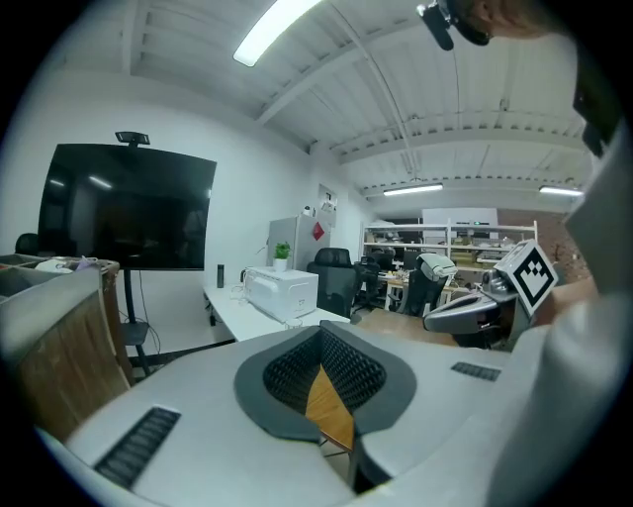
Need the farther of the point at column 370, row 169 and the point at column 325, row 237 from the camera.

point at column 370, row 169

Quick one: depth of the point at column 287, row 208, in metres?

1.92

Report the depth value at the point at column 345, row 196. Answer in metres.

2.65

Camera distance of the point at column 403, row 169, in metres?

2.63

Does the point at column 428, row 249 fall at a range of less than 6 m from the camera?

Yep

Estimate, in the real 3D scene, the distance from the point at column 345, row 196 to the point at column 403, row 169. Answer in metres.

1.42

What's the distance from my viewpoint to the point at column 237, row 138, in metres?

1.32

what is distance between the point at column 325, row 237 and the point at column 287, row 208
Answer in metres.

0.69

